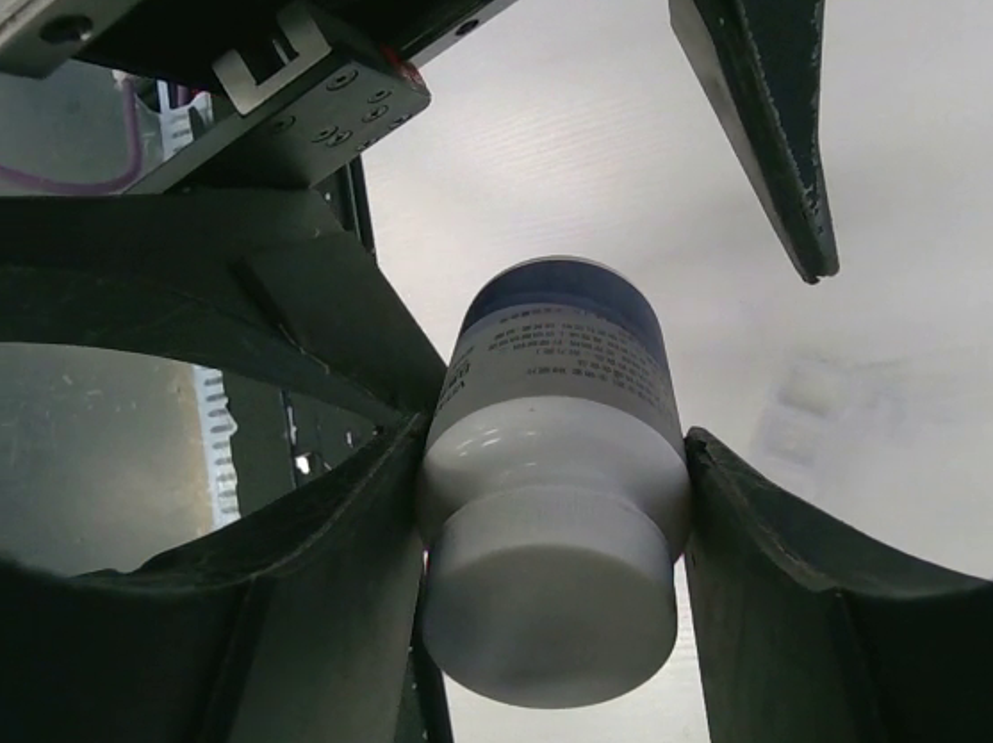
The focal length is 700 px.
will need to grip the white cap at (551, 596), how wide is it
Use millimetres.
Somewhere near 36 millimetres.

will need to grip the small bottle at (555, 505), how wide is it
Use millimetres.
Somewhere near 46 millimetres.

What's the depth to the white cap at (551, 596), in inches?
4.0 inches.

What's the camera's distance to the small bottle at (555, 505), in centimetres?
Roughly 10.1 centimetres.

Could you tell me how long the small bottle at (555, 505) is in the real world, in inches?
About 3.5 inches.

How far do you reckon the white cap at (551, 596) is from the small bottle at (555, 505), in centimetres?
Around 1.3 centimetres, point to point.

